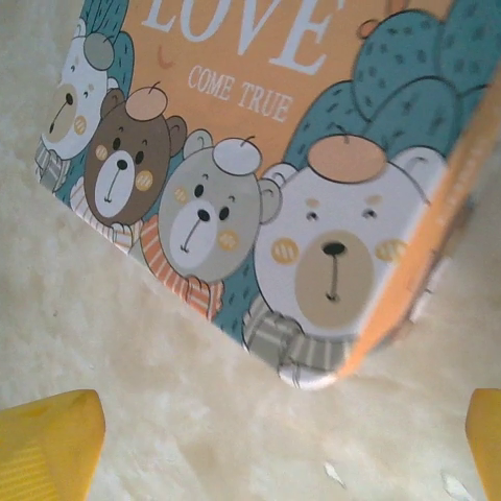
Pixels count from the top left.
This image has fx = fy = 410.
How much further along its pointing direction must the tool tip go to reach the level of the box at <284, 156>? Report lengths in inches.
2 in.
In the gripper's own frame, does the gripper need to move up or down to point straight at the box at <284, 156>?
Up.
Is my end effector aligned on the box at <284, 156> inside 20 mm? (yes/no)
No.
